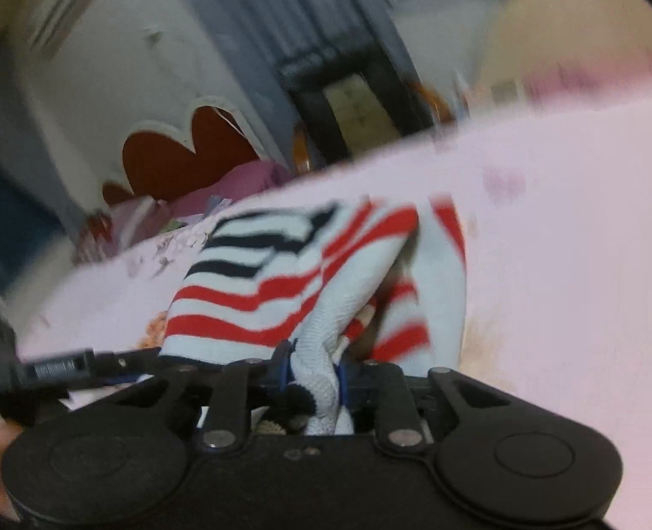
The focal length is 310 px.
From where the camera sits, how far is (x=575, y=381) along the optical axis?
0.120m

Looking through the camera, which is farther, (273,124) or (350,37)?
(273,124)

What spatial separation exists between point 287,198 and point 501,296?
0.299 meters

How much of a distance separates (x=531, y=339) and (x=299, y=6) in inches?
58.08

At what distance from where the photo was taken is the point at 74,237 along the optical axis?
1.715 meters

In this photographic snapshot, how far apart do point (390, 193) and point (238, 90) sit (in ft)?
4.799

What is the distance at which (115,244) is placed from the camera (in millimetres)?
1425

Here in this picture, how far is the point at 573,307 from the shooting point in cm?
14.6

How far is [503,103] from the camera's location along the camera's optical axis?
3.584 feet

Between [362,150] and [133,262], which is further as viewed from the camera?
[362,150]

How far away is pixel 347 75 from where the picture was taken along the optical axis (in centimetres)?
109.9

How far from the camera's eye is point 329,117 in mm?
1175

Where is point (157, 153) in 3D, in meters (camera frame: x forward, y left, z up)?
(1.663, 1.025, 0.688)

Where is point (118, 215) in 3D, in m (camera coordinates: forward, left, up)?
(1.522, 1.182, 0.291)

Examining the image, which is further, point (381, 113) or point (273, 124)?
point (273, 124)

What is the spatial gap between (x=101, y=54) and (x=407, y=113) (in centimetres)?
180.0

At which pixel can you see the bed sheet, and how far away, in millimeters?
(554, 239), 183 millimeters

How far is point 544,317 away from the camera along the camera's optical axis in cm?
15.4

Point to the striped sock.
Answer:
(287, 289)
